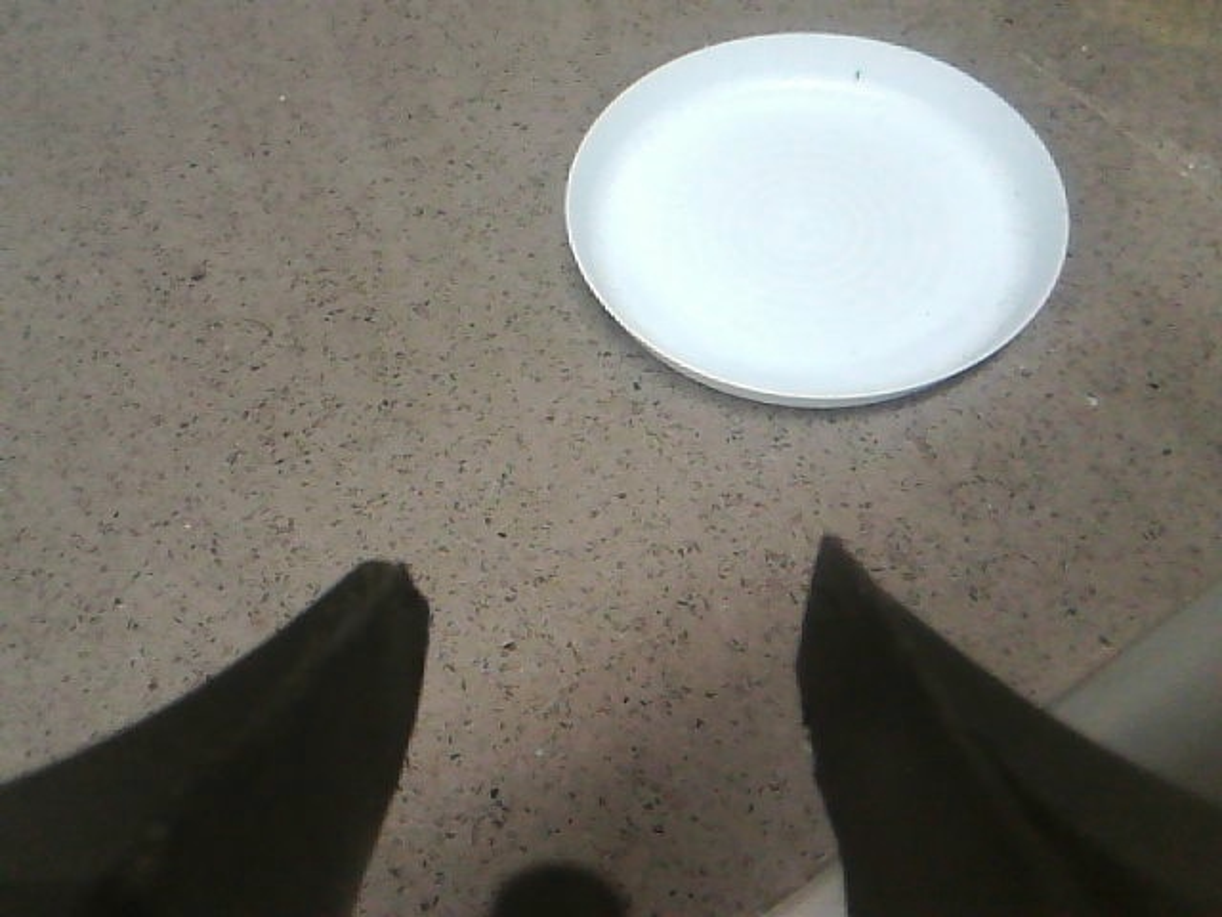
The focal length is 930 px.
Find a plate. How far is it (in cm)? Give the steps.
Location: (821, 220)
Edges: (568, 220), (1068, 220)
Size in pixels = 1068 - 568 = 500 px
True size ~ 18.1 cm
Depth = focal length * true size / size in pixels = 930 * 18.1 / 500 = 33.7 cm
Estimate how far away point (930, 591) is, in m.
0.288
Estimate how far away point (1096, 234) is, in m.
0.359
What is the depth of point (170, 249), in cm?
38.1
